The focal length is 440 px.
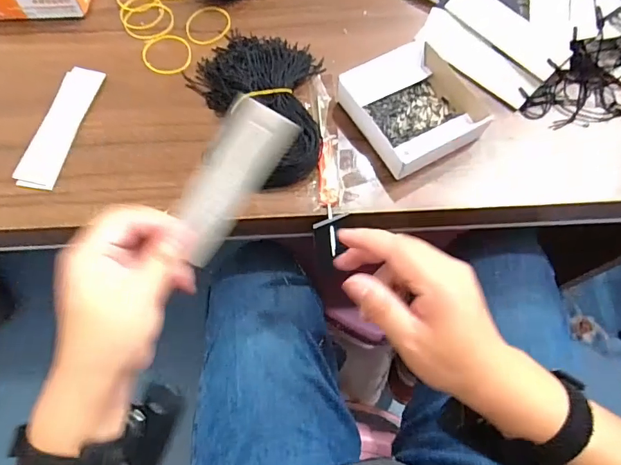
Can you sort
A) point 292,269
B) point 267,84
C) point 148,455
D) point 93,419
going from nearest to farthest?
point 93,419 → point 148,455 → point 267,84 → point 292,269

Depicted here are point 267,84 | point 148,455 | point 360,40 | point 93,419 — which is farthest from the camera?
point 360,40

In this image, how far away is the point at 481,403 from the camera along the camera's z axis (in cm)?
27.9

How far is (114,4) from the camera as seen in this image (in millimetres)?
469

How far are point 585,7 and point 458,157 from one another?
0.18m

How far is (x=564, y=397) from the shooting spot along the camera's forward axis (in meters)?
0.29

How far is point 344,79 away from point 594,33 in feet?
0.75

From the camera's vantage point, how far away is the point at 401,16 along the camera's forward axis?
1.496 feet

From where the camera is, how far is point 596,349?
107.4cm

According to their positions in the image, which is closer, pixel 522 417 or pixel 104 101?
pixel 522 417

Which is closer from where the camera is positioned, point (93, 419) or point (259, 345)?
point (93, 419)

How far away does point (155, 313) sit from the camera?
0.29m

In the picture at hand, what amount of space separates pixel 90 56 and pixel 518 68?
41.7cm

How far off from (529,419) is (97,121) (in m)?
0.42

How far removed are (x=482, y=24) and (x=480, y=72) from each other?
0.05 m

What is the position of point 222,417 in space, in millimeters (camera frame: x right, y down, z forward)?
(-88, 185, 444)

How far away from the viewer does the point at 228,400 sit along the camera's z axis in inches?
17.58

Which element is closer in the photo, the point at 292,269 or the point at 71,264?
the point at 71,264

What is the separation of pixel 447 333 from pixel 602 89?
1.021ft

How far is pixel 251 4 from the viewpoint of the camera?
0.47 metres

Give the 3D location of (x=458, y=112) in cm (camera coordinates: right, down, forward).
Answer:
(13.8, -11.2, 41.3)

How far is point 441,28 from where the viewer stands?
0.44 metres

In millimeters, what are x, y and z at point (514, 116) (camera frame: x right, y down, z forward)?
(190, -108, 412)
